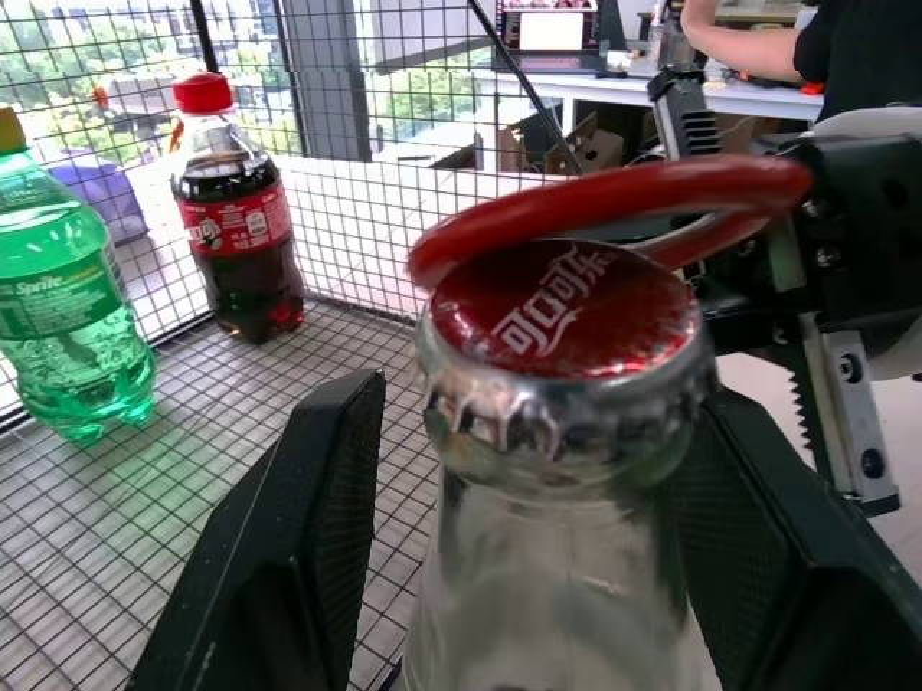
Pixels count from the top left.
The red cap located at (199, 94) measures 0.028 metres across.
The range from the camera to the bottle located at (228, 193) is 0.305 metres.
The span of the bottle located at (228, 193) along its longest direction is 0.150 metres.
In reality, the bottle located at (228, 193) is 0.057 metres wide.
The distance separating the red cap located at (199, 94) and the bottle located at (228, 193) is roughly 0.053 metres.
